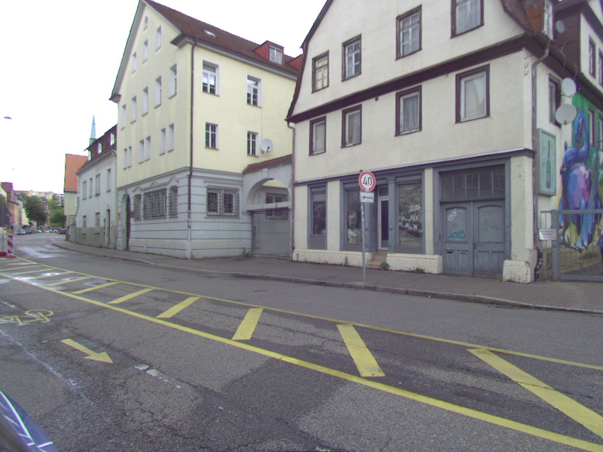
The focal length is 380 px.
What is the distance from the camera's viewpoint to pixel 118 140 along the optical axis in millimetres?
27499

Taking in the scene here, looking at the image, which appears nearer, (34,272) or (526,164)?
(526,164)

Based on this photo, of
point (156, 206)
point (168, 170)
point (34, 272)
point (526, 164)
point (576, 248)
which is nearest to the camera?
point (526, 164)

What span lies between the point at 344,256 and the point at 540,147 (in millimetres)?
7625

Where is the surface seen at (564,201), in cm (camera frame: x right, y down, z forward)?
(874, -78, 1222)

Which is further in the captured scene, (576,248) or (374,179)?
(576,248)

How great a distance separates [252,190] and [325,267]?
780cm

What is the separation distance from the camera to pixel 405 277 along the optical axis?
38.3 feet

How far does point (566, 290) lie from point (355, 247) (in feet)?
24.0

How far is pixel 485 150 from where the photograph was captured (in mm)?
11113

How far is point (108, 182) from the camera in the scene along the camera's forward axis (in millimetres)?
30344

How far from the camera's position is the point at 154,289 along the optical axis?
32.1ft

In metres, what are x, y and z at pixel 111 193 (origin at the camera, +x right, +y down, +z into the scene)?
(-14.55, -2.43, 29.24)

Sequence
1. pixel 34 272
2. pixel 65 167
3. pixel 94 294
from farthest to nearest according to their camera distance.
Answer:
pixel 65 167
pixel 34 272
pixel 94 294

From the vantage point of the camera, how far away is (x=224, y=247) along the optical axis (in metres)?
20.3

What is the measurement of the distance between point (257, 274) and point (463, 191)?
8.08 metres

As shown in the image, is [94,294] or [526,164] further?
[526,164]

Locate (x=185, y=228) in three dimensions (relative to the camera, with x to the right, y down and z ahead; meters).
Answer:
(-5.85, 0.13, 19.15)

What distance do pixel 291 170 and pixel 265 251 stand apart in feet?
19.8

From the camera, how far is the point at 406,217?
13430 millimetres

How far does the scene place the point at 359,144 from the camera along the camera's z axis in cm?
1474

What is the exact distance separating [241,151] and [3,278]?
39.7 feet

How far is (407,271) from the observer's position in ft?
42.2
